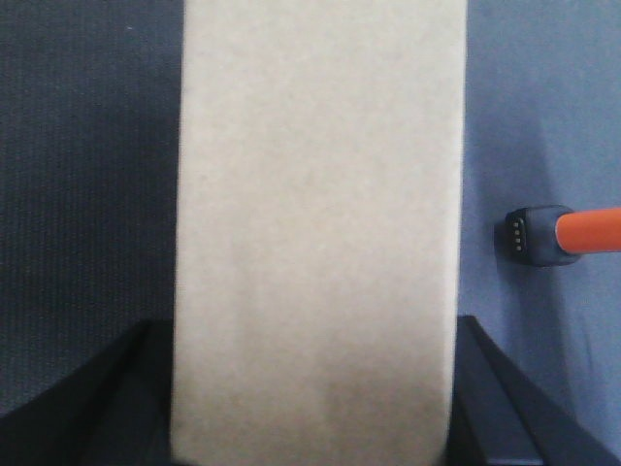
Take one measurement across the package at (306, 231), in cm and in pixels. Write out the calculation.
Actual size ≈ 4.3 cm
Edges: (177, 228), (459, 236)
Size in the image = √((459 - 177)² + (236 - 228)²) = 282 px
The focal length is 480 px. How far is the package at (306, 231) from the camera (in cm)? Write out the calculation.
Distance = focal length · actual size / size in the image = 480 · 4.3 / 282 = 7.3 cm
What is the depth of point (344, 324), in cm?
6.9
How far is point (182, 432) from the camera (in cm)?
7.4
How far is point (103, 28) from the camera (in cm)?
21.2
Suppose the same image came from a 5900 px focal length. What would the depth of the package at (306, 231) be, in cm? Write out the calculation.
Distance = focal length · actual size / size in the image = 5900 · 4.3 / 282 = 90.0 cm
